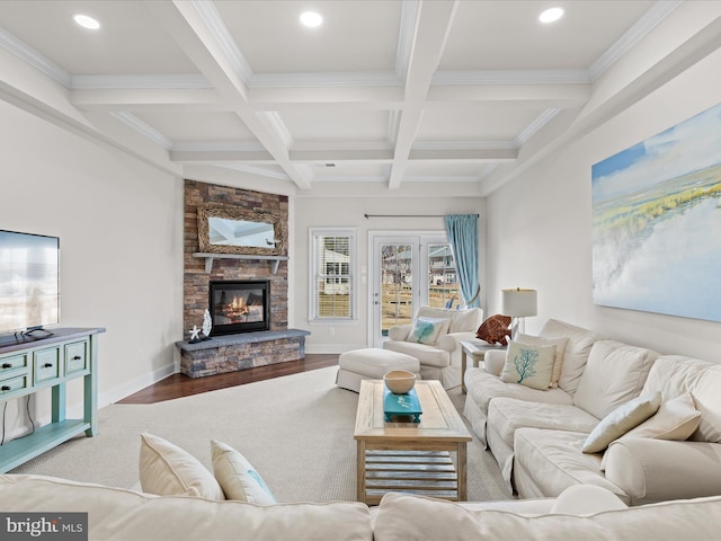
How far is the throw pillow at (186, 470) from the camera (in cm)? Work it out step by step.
Edges: (140, 487), (220, 487)
Physical size ≈ 21.6 cm
Apparent size = 220 − 140 = 80 px
Focal length ≈ 410 px
Distance = focal length × physical size ÷ apparent size = 410 × 21.6 ÷ 80 = 110.7 cm
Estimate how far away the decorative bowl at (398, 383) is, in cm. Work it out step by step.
Edges: (383, 379), (416, 379)
Physical size ≈ 23.2 cm
Apparent size = 416 − 383 = 33 px
Distance = focal length × physical size ÷ apparent size = 410 × 23.2 ÷ 33 = 288.2 cm
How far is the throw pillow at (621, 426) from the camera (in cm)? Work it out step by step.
Edges: (582, 449), (660, 393)
Physical size ≈ 46.5 cm
Apparent size = √((660 − 582)² + (449 − 393)²) = 96 px
Distance = focal length × physical size ÷ apparent size = 410 × 46.5 ÷ 96 = 198.6 cm
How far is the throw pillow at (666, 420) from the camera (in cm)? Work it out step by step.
Edges: (634, 437), (688, 392)
Physical size ≈ 31.3 cm
Apparent size = √((688 − 634)² + (437 − 392)²) = 70 px
Distance = focal length × physical size ÷ apparent size = 410 × 31.3 ÷ 70 = 183.3 cm
